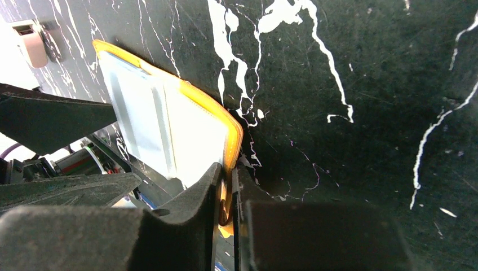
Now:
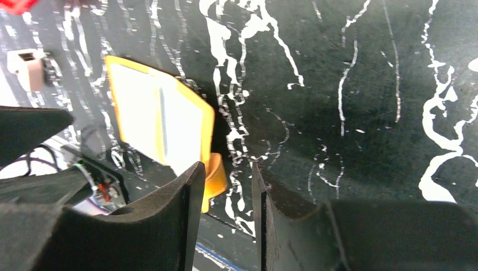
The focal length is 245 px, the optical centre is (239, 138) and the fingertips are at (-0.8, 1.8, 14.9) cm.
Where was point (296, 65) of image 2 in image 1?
[343, 87]
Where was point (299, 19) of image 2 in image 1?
[362, 7]
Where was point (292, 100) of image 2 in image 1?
[331, 138]
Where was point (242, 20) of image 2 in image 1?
[260, 3]
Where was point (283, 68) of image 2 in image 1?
[321, 89]
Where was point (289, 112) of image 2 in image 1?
[324, 154]
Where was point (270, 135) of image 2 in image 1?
[293, 176]
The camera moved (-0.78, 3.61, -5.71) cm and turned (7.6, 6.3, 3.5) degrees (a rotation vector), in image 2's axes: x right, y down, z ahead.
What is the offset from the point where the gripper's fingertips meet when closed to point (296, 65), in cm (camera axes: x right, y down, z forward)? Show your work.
Match in image 1: (343, 87)
Lens distortion: small
Without the rotation = (343, 87) rotated by (-7.6, -6.3, -3.5) degrees = (309, 116)
Shift in y = 116 − 65 = 51 px
Pixels from centre = 116 − 138 = -22 px
Depth = (focal length × move down − pixels from centre × move ahead) ÷ shift = (245 × 3.61 − (-22) × (-5.71)) ÷ 51 = (884.45 − 125.62) ÷ 51 = 758.83 ÷ 51 = 14.9 cm
Right of the camera = (x − centre x) × depth ÷ focal length = (296 − 239) × 14.9 ÷ 245 = 3.5 cm
Down from the camera = (y − centre y) × depth ÷ focal length = (65 − 138) × 14.9 ÷ 245 = -4.4 cm
From the fingertips = (right, down, depth) − fingertips = (3.5, -4.4, 14.9) − (-0.8, 1.8, 14.9) = (4.3, -6.2, 0.0) cm
Between the fingers? no
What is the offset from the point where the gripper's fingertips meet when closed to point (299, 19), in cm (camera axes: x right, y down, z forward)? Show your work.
Match in image 1: (362, 7)
Lens distortion: small
Without the rotation = (362, 7) rotated by (-7.6, -6.3, -3.5) degrees = (318, 45)
Shift in y = 45 − 19 = 26 px
Pixels from centre = 45 − 138 = -93 px
Depth = (focal length × move down − pixels from centre × move ahead) ÷ shift = (245 × 3.61 − (-93) × (-5.71)) ÷ 26 = (884.45 − 531.03) ÷ 26 = 353.42 ÷ 26 = 13.6 cm
Right of the camera = (x − centre x) × depth ÷ focal length = (299 − 239) × 13.6 ÷ 245 = 3.3 cm
Down from the camera = (y − centre y) × depth ÷ focal length = (19 − 138) × 13.6 ÷ 245 = -6.6 cm
From the fingertips = (right, down, depth) − fingertips = (3.3, -6.6, 13.6) − (-0.8, 1.8, 14.9) = (4.1, -8.4, -1.3) cm
Between the fingers? no
